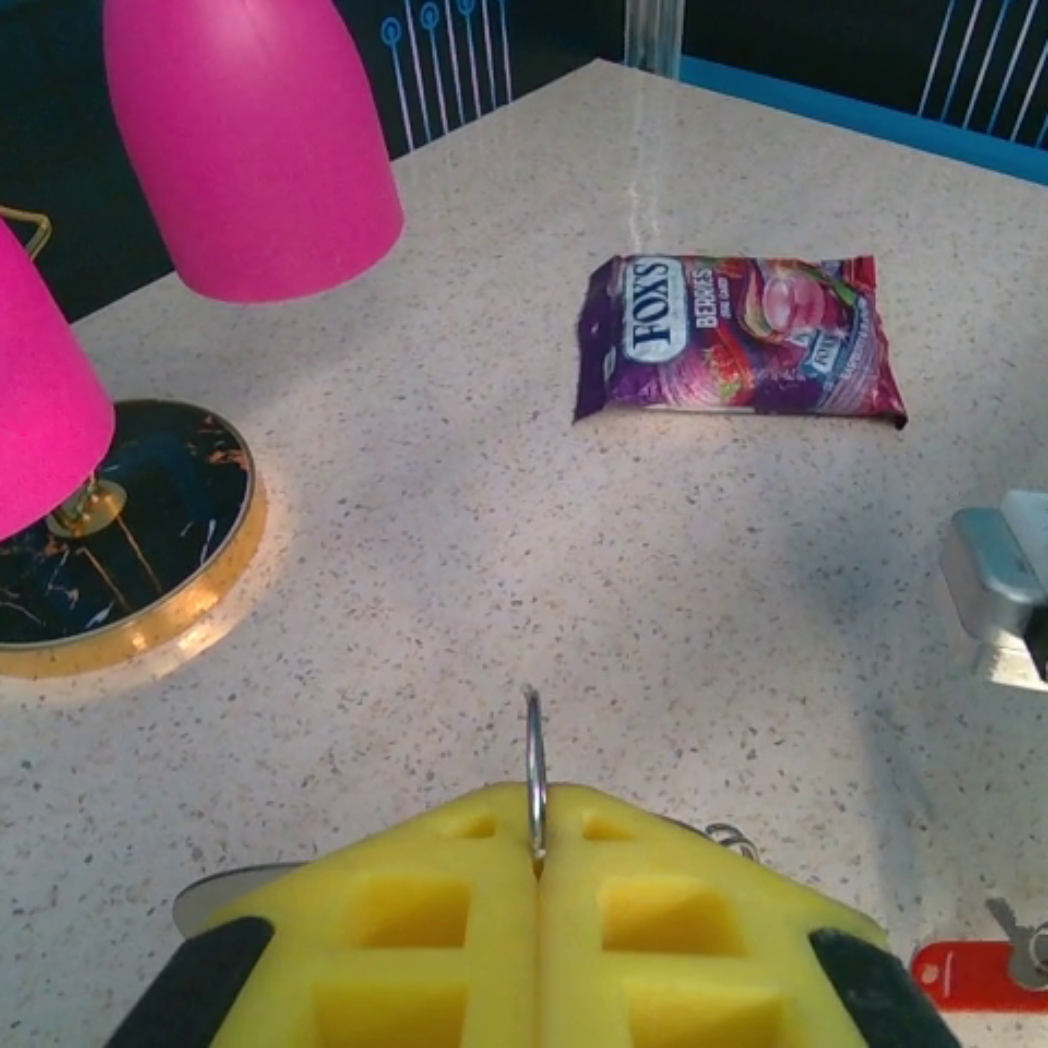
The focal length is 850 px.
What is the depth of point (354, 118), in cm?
26.1
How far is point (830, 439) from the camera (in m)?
0.42
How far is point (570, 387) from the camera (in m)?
0.46
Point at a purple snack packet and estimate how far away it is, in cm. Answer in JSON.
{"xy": [686, 332], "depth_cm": 43.4}
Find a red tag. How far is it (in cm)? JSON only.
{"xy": [961, 977], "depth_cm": 25.1}
